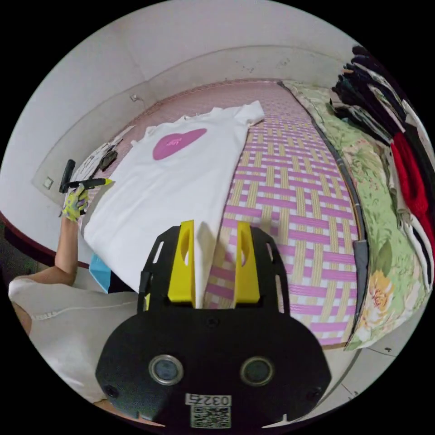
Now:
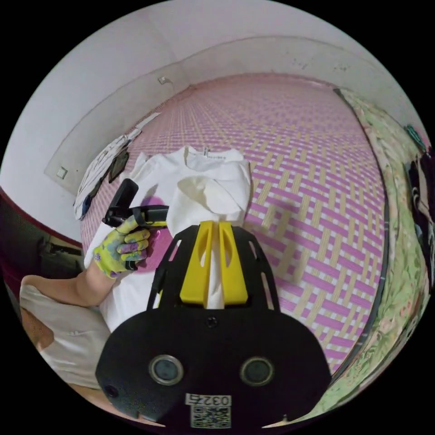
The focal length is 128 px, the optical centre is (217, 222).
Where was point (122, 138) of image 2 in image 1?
[106, 145]
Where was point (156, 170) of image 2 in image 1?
[154, 142]
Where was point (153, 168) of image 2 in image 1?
[151, 142]
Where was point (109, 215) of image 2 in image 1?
moved
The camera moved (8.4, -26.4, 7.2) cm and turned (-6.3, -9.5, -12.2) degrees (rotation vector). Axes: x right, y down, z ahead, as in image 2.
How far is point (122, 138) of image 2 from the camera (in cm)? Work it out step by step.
Match in image 1: (106, 145)
Lens distortion: too large to triangulate
Estimated depth ≈ 69.1 cm
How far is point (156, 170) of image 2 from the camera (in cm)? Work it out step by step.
Match in image 1: (154, 142)
Lens distortion: too large to triangulate
Estimated depth ≈ 36.7 cm
